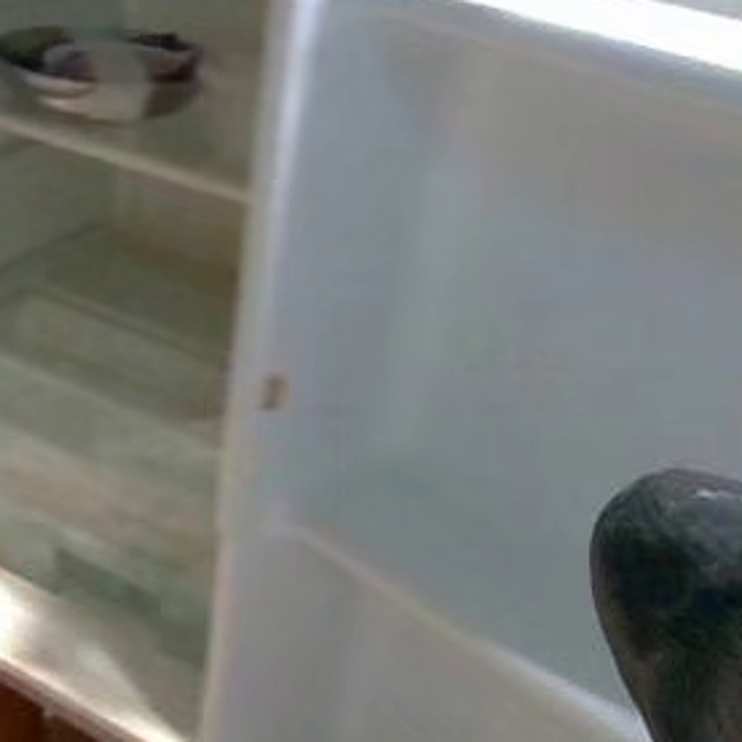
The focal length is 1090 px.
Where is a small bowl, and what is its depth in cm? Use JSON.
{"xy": [105, 76], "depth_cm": 71.4}
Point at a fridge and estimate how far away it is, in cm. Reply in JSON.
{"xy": [437, 325], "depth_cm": 42.9}
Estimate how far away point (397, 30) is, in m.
0.34
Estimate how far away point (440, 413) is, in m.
0.44
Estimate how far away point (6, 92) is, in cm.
75.2
